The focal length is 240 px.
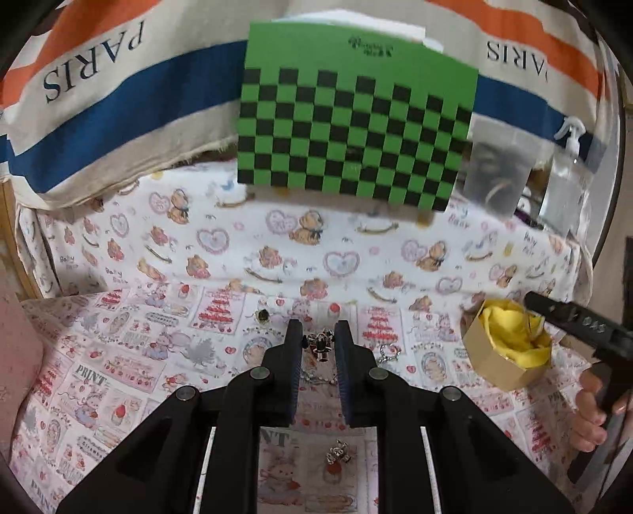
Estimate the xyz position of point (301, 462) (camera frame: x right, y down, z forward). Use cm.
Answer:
(-1.0, 14.0, 12.9)

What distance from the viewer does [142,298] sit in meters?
0.25

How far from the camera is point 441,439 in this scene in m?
0.05

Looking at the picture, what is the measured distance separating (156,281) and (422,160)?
32.3 centimetres

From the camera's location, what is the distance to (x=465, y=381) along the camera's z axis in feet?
0.65

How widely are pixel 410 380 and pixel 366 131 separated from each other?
0.22 m

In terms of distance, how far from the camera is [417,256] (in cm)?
23.7

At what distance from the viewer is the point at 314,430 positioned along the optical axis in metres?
0.15

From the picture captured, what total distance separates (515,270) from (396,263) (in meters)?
0.18

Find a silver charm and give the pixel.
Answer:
[319,344]

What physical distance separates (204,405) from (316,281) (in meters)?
0.20

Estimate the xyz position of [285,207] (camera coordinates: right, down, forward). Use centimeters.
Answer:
(-2.7, -5.0, 21.2)

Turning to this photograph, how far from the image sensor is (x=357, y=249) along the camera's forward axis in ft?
0.78

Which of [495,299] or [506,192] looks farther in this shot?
[495,299]

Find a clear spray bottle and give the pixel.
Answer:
[565, 173]

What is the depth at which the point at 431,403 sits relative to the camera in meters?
0.06

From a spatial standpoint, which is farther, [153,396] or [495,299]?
[495,299]

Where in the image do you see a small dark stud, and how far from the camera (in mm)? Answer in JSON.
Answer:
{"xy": [263, 314], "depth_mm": 248}

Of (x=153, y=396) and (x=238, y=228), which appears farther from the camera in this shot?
(x=238, y=228)

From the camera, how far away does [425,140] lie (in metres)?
0.15
